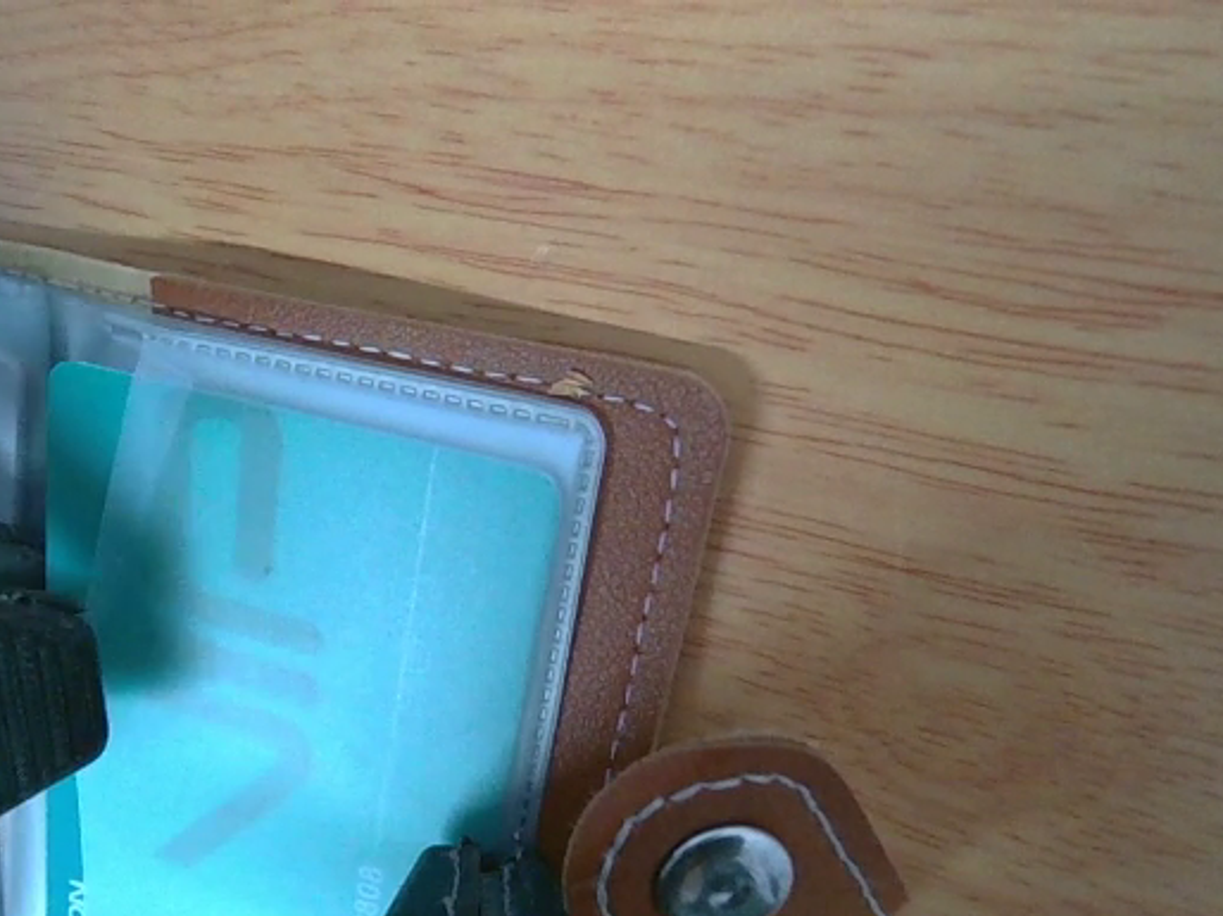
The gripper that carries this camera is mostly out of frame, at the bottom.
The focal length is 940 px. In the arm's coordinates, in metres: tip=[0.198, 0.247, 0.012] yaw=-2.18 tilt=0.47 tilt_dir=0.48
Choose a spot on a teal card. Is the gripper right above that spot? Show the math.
Teal card: pixel (317, 593)
Where the gripper would land: (482, 895)
Gap right in the picture ≈ -0.016 m
Gap up in the picture ≈ 0.030 m
Picture right, in the arm's axes = (cos(yaw), sin(yaw)) = (cos(-2.18), sin(-2.18)) = (-0.572, -0.820)
Picture up, in the arm's axes = (-sin(yaw), cos(yaw)) = (0.820, -0.572)
Move = gap right × picture right + gap up × picture up = -0.016 × (-0.572, -0.820) + 0.030 × (0.820, -0.572) = (0.034, -0.004) m
New position = tip + move = (0.198, 0.247) + (0.034, -0.004) = (0.232, 0.243) m
Length of the move = √(0.034² + (-0.004)²) = 0.034 m
Lined up (within 0.02 m)? 0.034 ≥ 0.02, so no
